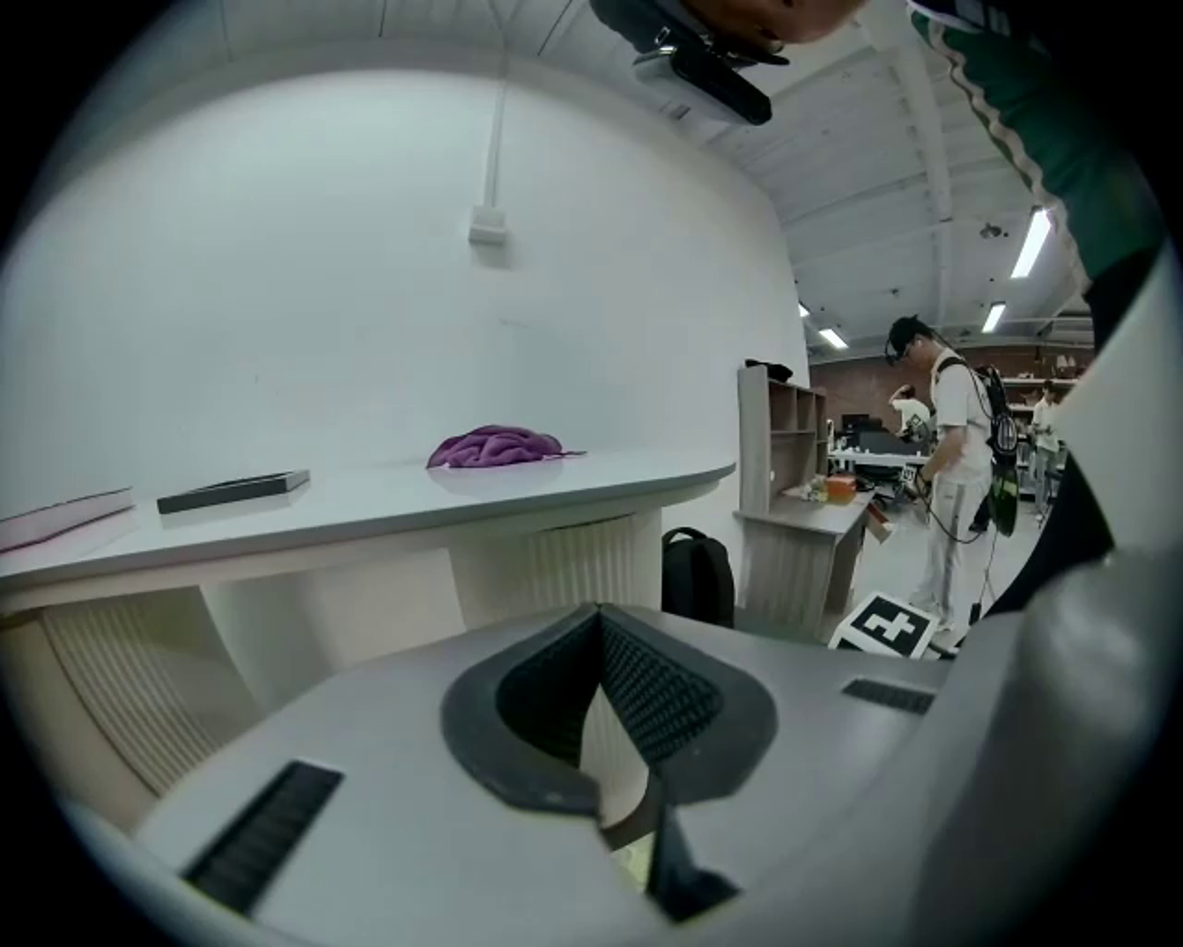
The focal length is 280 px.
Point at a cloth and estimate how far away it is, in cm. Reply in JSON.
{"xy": [494, 444], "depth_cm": 33.0}
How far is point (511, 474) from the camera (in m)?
0.245
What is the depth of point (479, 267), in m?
0.546
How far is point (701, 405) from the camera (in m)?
0.932
